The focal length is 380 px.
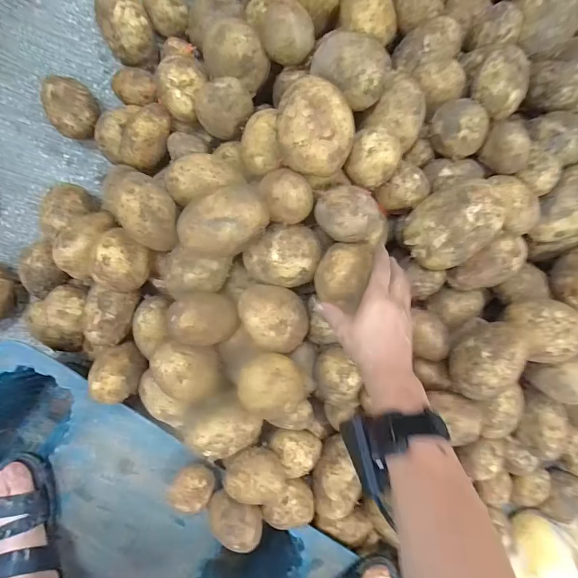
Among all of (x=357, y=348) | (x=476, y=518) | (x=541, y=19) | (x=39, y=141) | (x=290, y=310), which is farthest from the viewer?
(x=39, y=141)

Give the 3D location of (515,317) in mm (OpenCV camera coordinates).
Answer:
(309, 39, 514)

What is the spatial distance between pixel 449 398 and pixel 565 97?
438 mm

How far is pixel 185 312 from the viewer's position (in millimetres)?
440

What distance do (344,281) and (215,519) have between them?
0.349 m

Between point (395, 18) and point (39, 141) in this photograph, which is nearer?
point (395, 18)

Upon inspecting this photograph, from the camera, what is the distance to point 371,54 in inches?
16.65

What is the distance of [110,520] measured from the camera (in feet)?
1.779

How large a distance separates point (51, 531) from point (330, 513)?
15.35 inches

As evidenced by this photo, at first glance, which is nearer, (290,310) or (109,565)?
(290,310)

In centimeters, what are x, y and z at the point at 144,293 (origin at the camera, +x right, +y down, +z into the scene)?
(-20.7, 0.6, 53.7)

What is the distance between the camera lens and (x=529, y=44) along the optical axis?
551mm

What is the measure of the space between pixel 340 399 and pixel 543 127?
1.516ft

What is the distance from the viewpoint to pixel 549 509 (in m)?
0.710

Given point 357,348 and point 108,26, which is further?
point 108,26

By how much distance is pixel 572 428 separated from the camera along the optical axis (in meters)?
0.652

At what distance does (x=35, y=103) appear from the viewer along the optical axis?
24.02 inches

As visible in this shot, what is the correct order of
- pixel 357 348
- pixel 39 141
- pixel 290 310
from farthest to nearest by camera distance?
pixel 39 141
pixel 290 310
pixel 357 348

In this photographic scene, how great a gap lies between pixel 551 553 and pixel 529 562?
44 millimetres

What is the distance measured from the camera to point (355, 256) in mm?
440

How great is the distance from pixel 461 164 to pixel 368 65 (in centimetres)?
17.1

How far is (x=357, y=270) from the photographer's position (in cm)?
44.2

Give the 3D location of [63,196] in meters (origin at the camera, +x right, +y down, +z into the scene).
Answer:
(-0.327, -0.134, 0.545)
